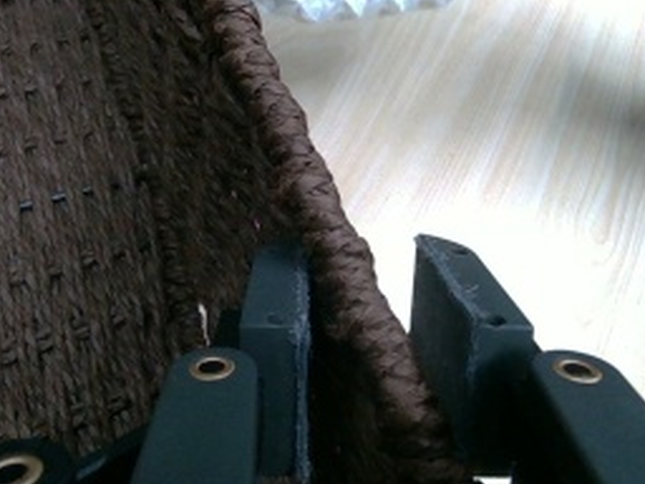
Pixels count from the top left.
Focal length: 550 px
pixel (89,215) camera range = 20 centimeters.
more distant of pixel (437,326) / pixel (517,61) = Pixel (517,61).
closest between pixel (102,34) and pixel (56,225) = Pixel (56,225).
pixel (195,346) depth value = 19 centimeters.
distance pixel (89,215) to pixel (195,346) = 6 centimeters.
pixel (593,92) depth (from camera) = 34 centimeters.
